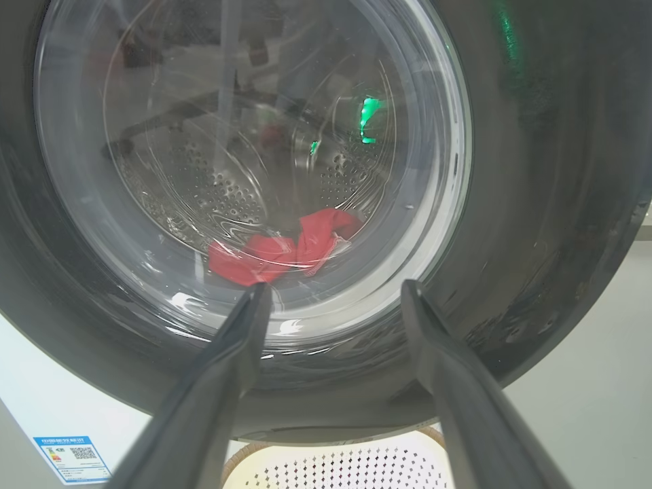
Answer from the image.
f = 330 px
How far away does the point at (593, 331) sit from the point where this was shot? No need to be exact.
756 mm

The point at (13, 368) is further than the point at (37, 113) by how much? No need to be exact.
97 mm

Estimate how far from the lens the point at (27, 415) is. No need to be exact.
362 mm

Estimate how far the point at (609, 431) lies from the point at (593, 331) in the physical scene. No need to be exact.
293 mm

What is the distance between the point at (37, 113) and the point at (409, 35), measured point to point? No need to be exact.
278 mm

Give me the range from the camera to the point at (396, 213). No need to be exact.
314 mm

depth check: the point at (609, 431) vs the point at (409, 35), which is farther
the point at (609, 431)

